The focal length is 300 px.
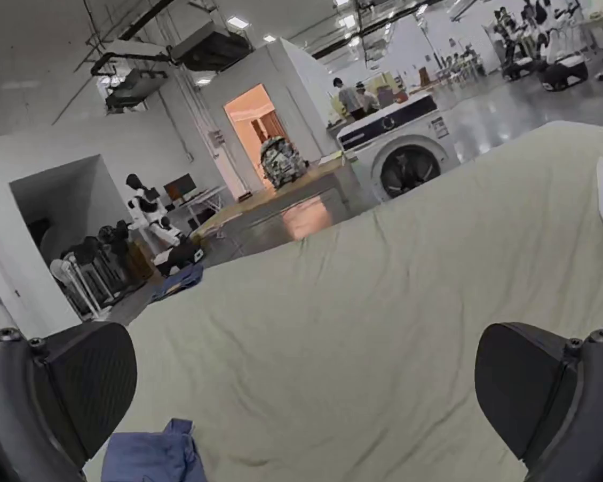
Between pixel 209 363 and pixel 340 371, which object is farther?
pixel 209 363

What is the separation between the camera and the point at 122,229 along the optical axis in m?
4.415

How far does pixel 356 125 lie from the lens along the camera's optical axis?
5.162 feet

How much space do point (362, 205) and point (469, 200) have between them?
95.7 centimetres

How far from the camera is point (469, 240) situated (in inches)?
25.52

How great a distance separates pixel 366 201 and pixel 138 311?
319.2 cm

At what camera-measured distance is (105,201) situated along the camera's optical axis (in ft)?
16.058

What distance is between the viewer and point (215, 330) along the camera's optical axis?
0.875 m

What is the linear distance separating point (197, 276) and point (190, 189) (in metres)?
5.126

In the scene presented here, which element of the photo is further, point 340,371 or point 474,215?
point 474,215

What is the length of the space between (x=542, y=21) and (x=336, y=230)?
13.911 feet

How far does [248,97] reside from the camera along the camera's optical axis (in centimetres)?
644.4

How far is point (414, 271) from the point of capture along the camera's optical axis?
2.219 ft

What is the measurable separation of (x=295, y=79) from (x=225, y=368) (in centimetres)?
647.5

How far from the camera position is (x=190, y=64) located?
16.530 feet

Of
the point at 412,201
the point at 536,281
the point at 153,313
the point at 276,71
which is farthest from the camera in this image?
the point at 276,71

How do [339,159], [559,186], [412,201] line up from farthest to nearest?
[339,159] → [412,201] → [559,186]

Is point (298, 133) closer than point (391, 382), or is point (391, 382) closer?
point (391, 382)

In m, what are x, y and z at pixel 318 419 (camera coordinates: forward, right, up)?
(0.452, 0.027, -0.297)

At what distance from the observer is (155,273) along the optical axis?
4915 mm

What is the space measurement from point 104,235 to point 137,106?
3252 mm

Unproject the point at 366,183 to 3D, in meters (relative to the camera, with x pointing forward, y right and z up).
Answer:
(1.677, 0.370, 0.319)

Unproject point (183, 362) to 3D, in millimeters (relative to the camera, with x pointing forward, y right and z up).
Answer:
(775, -320, -349)
